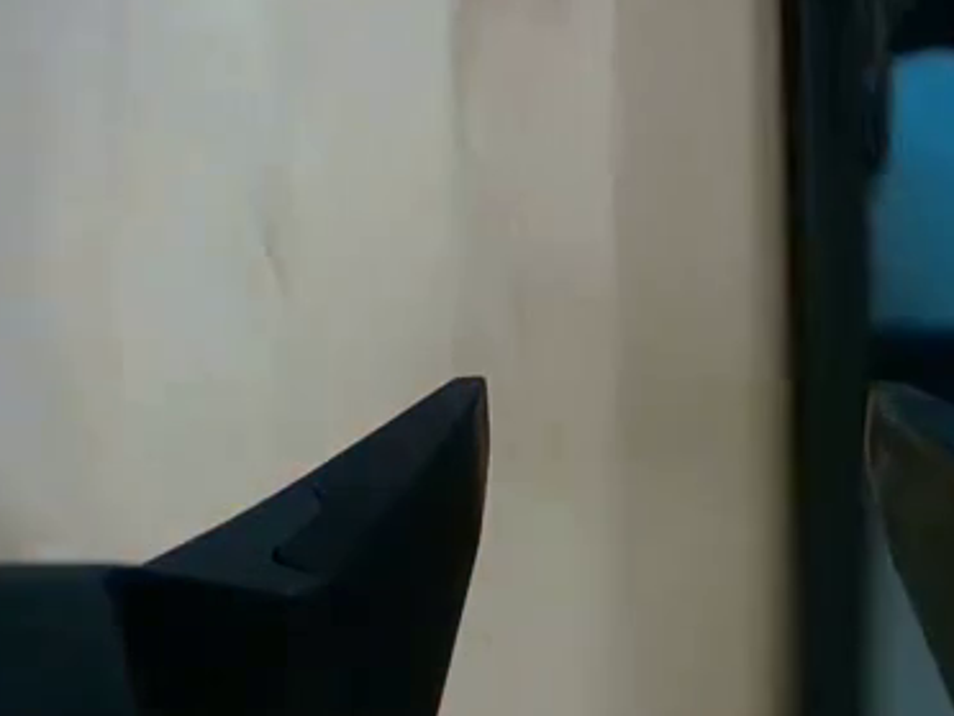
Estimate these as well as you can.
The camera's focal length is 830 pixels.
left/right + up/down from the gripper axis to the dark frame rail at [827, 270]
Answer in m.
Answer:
0.061 m right, 0.027 m down
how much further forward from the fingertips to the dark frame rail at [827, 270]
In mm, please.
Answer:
134 mm
